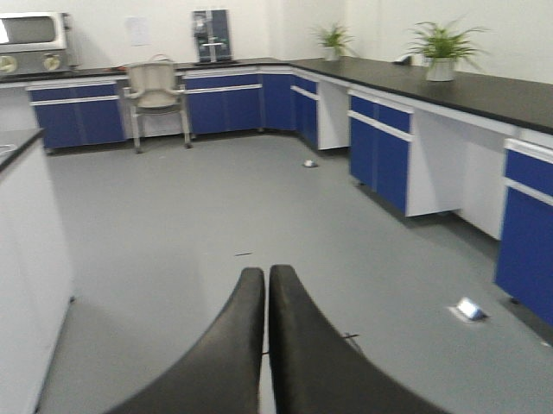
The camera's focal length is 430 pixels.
- Looking at this photo, what's the depth of the surface at <187, 301>? Tell me briefly.
- 1.85 m or so.
- Looking at this photo, what's the depth of the surface at <514, 393>? Tell me briefly.
- 1.31 m or so.
- Looking at this photo, what's the depth of the surface at <391, 296>? Tell me briefly.
- 1.81 m or so.
- Looking at this photo, what's the depth of the surface at <477, 349>? Tell me briefly.
- 1.50 m or so.
- Looking at this photo, what's the depth of the surface at <253, 119>? Tell me briefly.
- 4.45 m or so.
- Looking at this photo, what's the depth of the surface at <526, 203>? Tell me briefly.
- 1.50 m or so.
- How much distance separates the camera from the surface at <376, 381>? Tell me briefly.
- 0.07 m or so.
- Could you tell me how far apart the surface at <477, 349> and the surface at <391, 296> really are? Answer in a sentence.
- It comes to 0.39 m.
